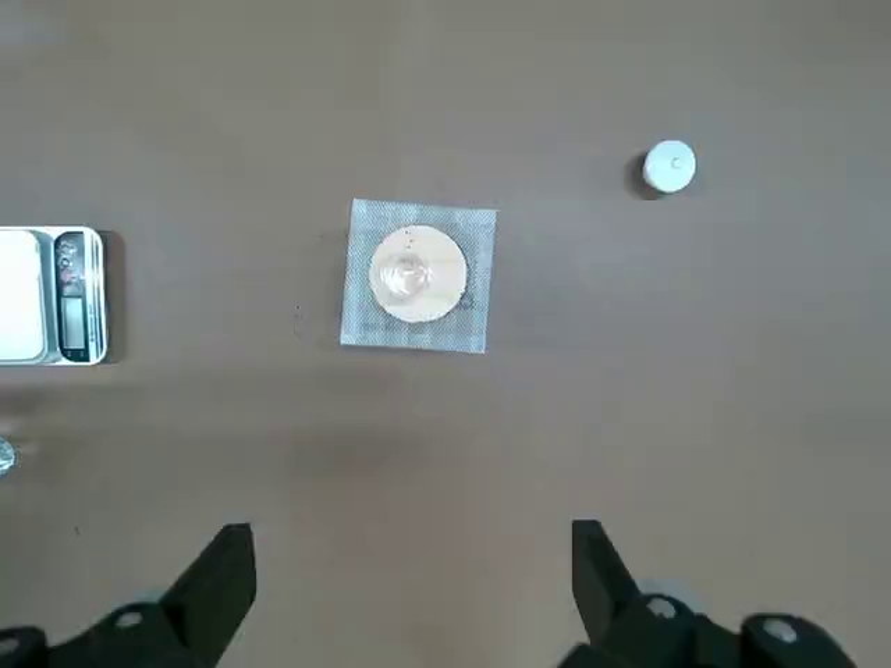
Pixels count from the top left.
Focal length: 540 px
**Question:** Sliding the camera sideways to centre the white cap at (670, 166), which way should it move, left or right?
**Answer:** right

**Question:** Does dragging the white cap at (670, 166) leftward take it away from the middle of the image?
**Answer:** no

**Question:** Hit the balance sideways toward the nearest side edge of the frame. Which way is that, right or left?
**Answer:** left

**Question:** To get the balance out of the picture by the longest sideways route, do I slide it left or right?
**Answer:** right

